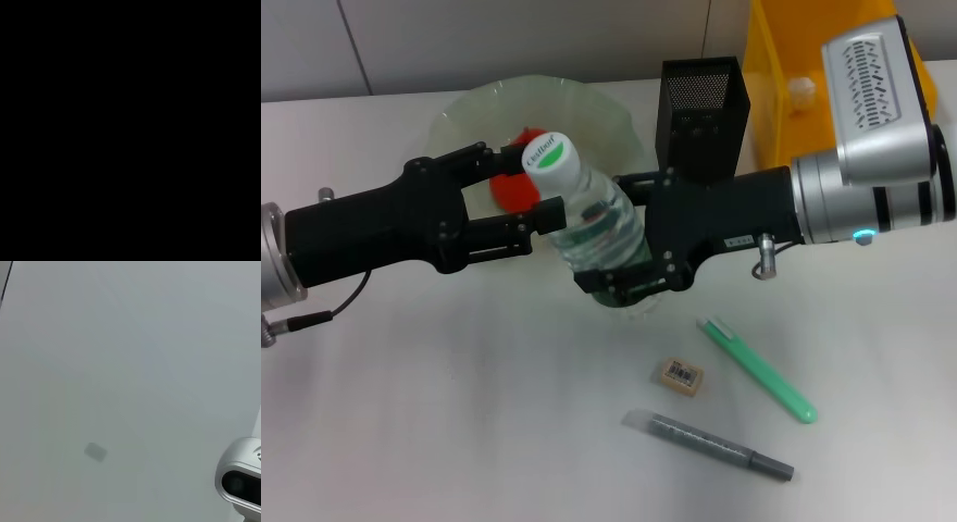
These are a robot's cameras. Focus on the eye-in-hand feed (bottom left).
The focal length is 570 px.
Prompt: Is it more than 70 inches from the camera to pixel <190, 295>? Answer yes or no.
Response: No.

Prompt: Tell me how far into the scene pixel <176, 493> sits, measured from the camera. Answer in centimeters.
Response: 80.3 centimeters from the camera.

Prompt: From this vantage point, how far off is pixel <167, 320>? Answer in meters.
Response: Roughly 0.824 meters from the viewpoint.

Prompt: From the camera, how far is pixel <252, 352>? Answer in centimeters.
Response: Pixel <252, 352> sits about 81.6 centimeters away.

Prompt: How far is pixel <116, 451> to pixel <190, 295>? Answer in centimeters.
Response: It's about 24.1 centimeters.

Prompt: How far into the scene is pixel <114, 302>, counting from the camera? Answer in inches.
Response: Roughly 32.7 inches from the viewpoint.

